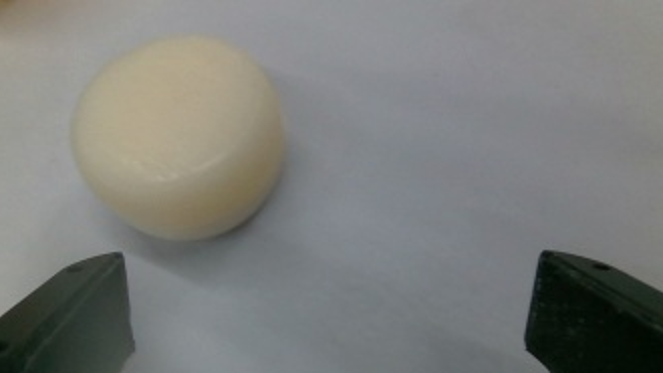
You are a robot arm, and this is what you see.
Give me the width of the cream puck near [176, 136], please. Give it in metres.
Approx. 0.062 metres.

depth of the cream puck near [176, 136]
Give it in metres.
Approx. 0.126 metres.

